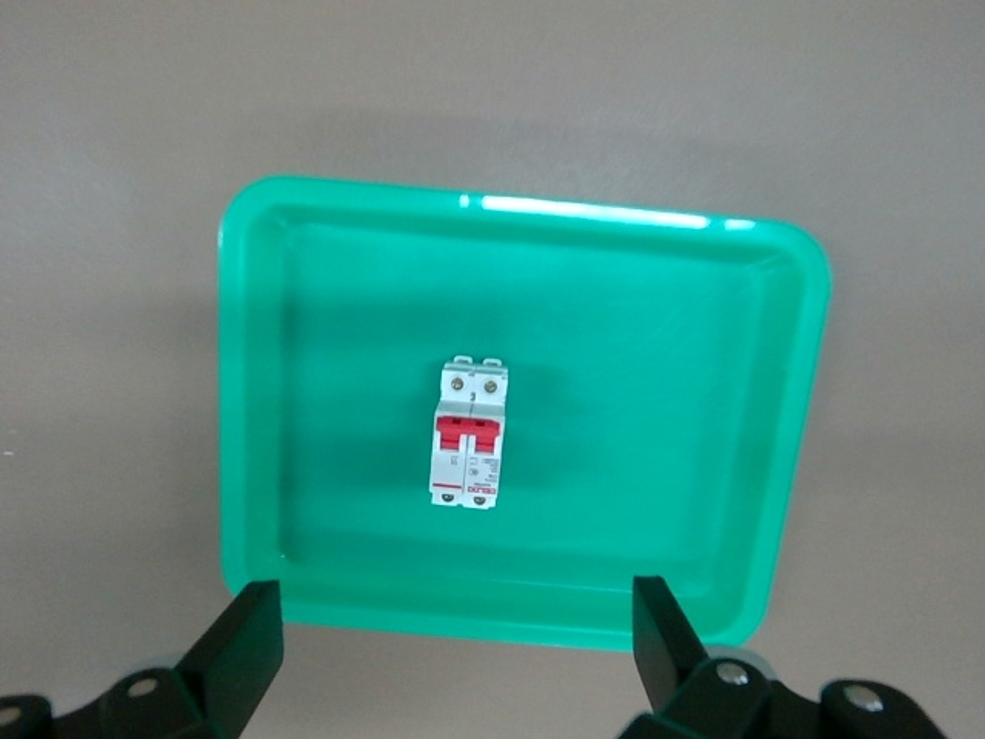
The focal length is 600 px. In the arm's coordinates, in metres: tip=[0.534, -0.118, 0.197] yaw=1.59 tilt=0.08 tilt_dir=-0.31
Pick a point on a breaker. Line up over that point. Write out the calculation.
Breaker: at (470, 416)
Spot straight below the gripper: (478, 441)
Error right in the picture ≈ -0.004 m
Error up in the picture ≈ 0.011 m
Picture right, in the arm's axes = (cos(yaw), sin(yaw)) = (cos(1.59), sin(1.59)) = (-0.019, 1.000)
Picture up, in the arm's axes = (-sin(yaw), cos(yaw)) = (-1.000, -0.019)
Move = error right · picture right + error up · picture up = -0.004 · (-0.019, 1.000) + 0.011 · (-1.000, -0.019) = (-0.011, -0.004) m
New position = tip + move = (0.534, -0.118) + (-0.011, -0.004) = (0.523, -0.122) m
Distance to move = √((-0.011)² + (-0.004)²) = 0.012 m
Lined up already (within 0.02 m)? 0.012 < 0.02, so yes
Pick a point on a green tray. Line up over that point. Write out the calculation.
Green tray: at (654, 334)
Spot straight below the gripper: (478, 441)
Error right in the picture ≈ 0.102 m
Error up in the picture ≈ 0.043 m
Picture right, in the arm's axes = (cos(yaw), sin(yaw)) = (cos(1.59), sin(1.59)) = (-0.019, 1.000)
Picture up, in the arm's axes = (-sin(yaw), cos(yaw)) = (-1.000, -0.019)
Move = error right · picture right + error up · picture up = 0.102 · (-0.019, 1.000) + 0.043 · (-1.000, -0.019) = (-0.045, 0.101) m
New position = tip + move = (0.534, -0.118) + (-0.045, 0.101) = (0.489, -0.017) m
Distance to move = √((-0.045)² + 0.101²) = 0.111 m
Lined up already (within 0.02 m)? 0.111 ≥ 0.02, so no
